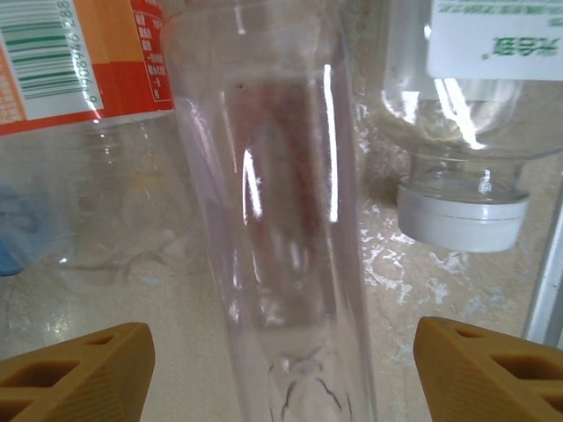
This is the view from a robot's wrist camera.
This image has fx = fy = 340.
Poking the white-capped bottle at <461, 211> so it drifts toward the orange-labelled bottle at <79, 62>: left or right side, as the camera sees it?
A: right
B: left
A: right
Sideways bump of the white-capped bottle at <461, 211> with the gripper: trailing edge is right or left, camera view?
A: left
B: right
A: left
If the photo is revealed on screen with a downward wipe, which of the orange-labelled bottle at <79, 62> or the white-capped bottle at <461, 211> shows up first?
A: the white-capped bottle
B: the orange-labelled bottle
B: the orange-labelled bottle
